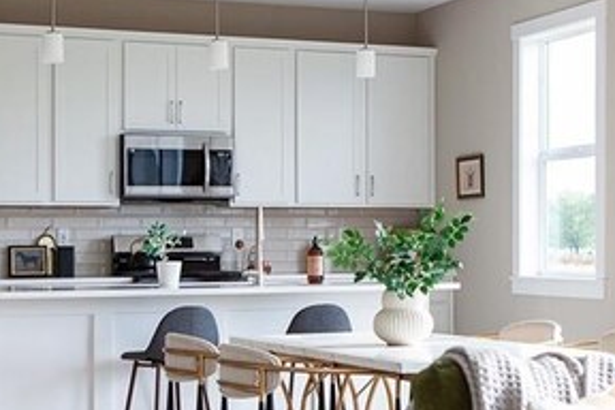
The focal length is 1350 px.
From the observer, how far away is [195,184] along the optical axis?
8415 mm

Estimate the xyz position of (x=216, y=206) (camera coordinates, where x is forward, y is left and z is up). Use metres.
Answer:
(8.73, 0.59, -0.01)

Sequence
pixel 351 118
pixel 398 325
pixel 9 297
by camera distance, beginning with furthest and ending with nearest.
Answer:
pixel 351 118
pixel 9 297
pixel 398 325

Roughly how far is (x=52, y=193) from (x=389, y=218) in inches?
93.2

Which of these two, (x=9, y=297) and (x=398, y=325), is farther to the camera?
(x=9, y=297)

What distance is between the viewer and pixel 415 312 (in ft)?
15.5

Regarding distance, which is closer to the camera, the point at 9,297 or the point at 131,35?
the point at 9,297

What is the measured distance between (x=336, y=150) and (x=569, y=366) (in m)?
6.18

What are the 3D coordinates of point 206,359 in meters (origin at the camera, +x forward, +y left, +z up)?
(4.44, 0.33, -0.51)

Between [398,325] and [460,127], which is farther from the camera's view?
[460,127]

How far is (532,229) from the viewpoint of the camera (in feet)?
26.0

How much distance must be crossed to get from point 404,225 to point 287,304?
2901 mm

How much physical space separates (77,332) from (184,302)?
50 cm

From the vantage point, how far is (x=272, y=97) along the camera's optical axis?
342 inches

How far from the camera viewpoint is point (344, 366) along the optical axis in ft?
14.8

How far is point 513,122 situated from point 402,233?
11.2 feet

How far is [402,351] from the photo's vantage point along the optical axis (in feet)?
14.8

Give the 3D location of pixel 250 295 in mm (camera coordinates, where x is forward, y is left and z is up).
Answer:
(6367, 267, -429)

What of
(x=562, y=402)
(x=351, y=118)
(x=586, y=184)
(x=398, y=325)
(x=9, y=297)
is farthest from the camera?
(x=351, y=118)

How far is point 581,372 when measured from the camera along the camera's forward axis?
2.65 m

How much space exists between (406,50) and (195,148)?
5.19 ft

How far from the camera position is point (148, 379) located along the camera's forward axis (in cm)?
614

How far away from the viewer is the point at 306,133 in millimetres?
8749
